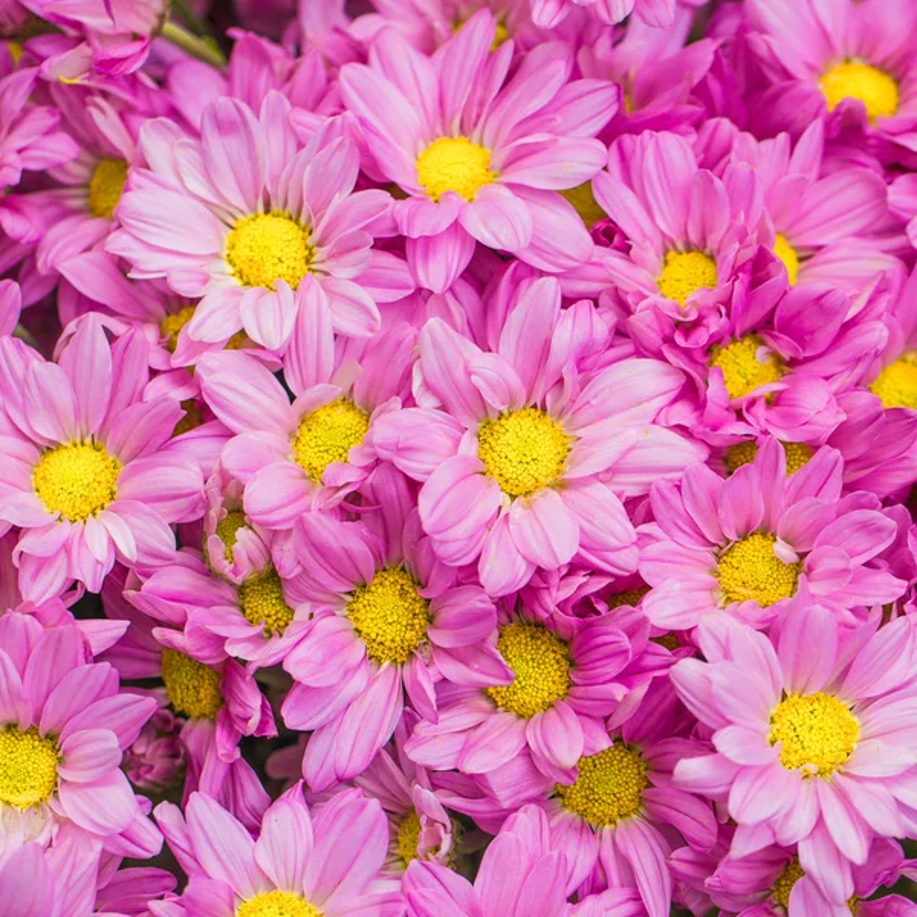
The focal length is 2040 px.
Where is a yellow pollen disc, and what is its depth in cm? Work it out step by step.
Pixel: (390, 616)
Edges: (385, 570), (393, 661)
Apparent size = sqrt((393 - 385)**2 + (661 - 570)**2) = 91 px
True size ~ 1.5 cm
Depth = focal length * true size / apparent size = 2040 * 1.5 / 91 = 33.6 cm
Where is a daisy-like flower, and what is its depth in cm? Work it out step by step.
Pixel: (532, 443)
Edges: (422, 480), (682, 382)
Apparent size = sqrt((682 - 422)**2 + (480 - 382)**2) = 278 px
True size ~ 4.6 cm
Depth = focal length * true size / apparent size = 2040 * 4.6 / 278 = 33.8 cm
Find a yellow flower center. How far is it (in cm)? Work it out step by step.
Pixel: (532, 668)
Edges: (529, 719), (534, 624)
Apparent size = sqrt((534 - 529)**2 + (719 - 624)**2) = 95 px
True size ~ 1.6 cm
Depth = focal length * true size / apparent size = 2040 * 1.6 / 95 = 34.4 cm
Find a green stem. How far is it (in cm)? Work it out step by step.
Pixel: (193, 45)
Edges: (162, 26), (225, 63)
Apparent size = sqrt((225 - 162)**2 + (63 - 26)**2) = 73 px
True size ~ 1.4 cm
Depth = focal length * true size / apparent size = 2040 * 1.4 / 73 = 39.1 cm
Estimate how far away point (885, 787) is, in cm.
32.2
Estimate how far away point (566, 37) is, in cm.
37.3
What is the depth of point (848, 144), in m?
0.378
